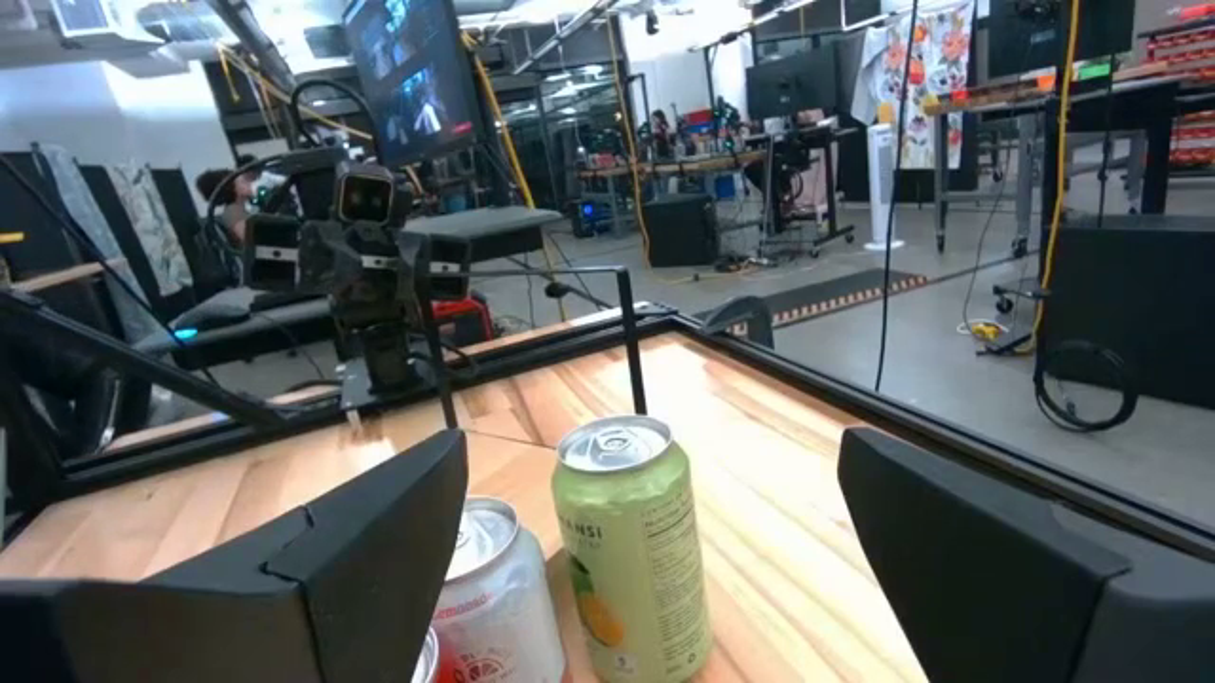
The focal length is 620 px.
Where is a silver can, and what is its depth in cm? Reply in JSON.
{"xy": [496, 619], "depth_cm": 21.7}
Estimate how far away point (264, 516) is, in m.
0.54
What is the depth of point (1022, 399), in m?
2.12
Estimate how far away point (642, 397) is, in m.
0.37
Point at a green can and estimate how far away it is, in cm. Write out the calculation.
Location: (621, 477)
Opposite edges: (569, 558), (697, 542)
Size in pixels = √((697 − 569)² + (558 − 542)²) = 129 px
True size ≈ 5.8 cm
Depth = focal length × true size / size in pixels = 620 × 5.8 / 129 = 27.9 cm
